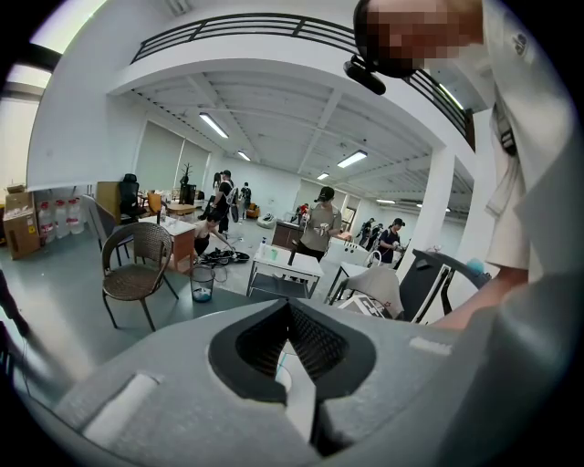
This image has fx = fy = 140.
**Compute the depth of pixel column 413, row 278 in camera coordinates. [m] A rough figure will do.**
0.91 m

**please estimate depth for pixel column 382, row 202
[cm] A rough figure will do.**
450 cm

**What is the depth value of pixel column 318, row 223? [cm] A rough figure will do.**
180 cm

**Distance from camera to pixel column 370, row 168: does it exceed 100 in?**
Yes

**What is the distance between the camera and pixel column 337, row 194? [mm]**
4704 mm

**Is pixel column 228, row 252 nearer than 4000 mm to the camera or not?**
Yes

